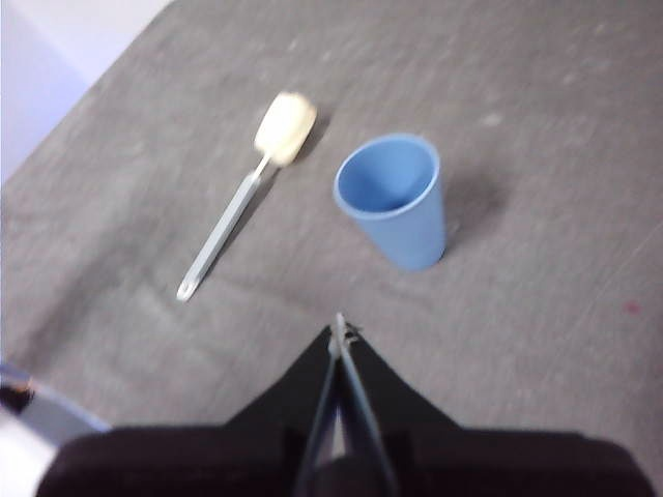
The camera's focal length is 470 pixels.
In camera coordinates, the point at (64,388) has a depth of 49.8 cm.
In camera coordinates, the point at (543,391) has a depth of 33.9 cm.
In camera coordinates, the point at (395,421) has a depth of 8.1 cm.
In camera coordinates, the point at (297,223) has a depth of 50.7 cm.
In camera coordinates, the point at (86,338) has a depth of 52.6 cm.
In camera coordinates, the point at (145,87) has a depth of 78.7 cm.
